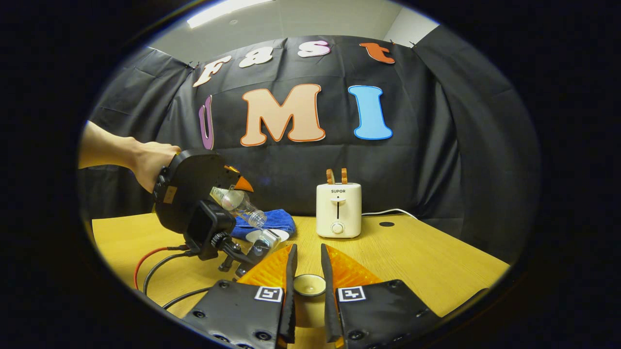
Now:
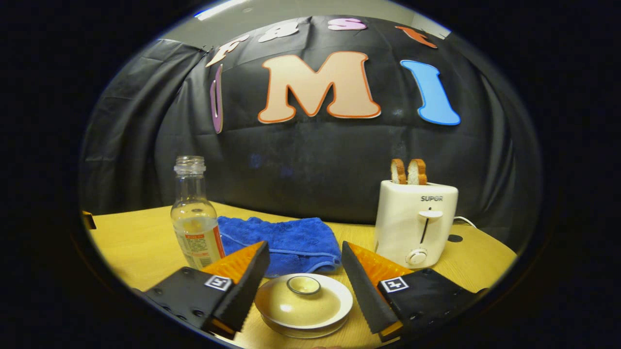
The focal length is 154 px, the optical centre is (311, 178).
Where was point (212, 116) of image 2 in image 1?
[201, 136]
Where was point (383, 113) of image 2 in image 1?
[327, 136]
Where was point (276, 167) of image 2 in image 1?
[254, 177]
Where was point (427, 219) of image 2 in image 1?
[337, 203]
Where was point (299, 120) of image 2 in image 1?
[269, 144]
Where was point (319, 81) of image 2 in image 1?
[283, 113]
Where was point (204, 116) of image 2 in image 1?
[194, 135]
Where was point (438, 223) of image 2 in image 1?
[346, 205]
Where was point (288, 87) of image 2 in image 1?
[261, 118]
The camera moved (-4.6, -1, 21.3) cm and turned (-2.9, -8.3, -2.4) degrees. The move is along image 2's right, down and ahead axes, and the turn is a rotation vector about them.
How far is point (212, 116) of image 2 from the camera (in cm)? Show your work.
Same point in image 1: (201, 136)
Lens distortion: too large to triangulate
Depth by eye ≈ 57.2 cm
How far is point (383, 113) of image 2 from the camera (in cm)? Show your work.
Same point in image 1: (327, 136)
Lens distortion: too large to triangulate
Depth by eye ≈ 38.2 cm
